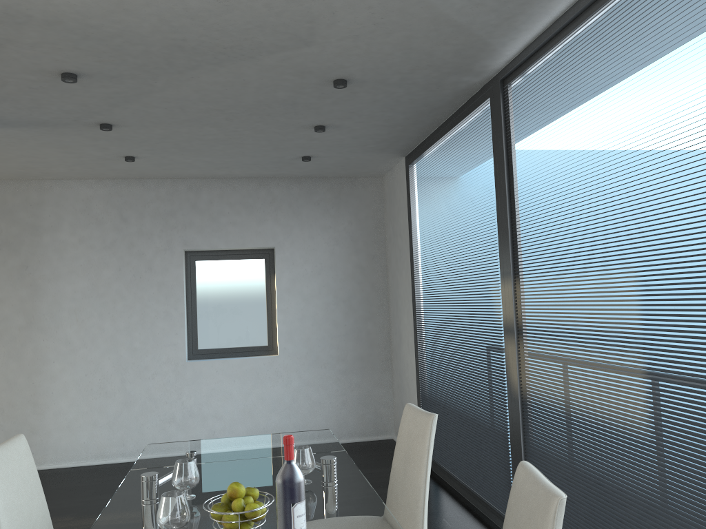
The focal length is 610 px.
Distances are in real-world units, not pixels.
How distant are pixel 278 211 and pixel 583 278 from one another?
3915 mm

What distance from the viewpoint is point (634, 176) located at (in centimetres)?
240

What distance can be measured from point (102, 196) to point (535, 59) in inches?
172

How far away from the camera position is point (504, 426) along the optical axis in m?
3.62

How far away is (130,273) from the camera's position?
5.90m

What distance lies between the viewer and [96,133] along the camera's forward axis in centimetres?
438

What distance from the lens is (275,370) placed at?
6.09m

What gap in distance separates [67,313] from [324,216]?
263 centimetres

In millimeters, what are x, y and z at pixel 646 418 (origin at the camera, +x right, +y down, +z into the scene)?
(1142, 600, 2380)

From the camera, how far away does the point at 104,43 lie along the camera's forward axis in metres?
2.92

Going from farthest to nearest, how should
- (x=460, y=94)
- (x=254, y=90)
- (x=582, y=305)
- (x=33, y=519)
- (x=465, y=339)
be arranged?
(x=465, y=339) > (x=460, y=94) > (x=254, y=90) > (x=582, y=305) > (x=33, y=519)

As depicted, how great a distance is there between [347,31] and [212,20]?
626mm

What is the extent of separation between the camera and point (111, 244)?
5.89 meters

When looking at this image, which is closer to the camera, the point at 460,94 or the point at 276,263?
the point at 460,94

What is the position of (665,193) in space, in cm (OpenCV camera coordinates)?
(114, -26, 223)

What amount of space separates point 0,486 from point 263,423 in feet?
13.3

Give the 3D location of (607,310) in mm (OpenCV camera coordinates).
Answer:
(1086, 199, 2612)

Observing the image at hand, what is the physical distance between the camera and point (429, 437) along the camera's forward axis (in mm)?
2348

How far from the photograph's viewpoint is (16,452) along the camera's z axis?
2.24m

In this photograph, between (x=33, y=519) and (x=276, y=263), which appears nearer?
(x=33, y=519)

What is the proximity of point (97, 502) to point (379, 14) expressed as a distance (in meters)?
3.98

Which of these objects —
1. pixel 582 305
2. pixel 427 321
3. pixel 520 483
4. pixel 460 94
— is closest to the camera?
pixel 520 483

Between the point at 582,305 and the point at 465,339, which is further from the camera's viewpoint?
the point at 465,339
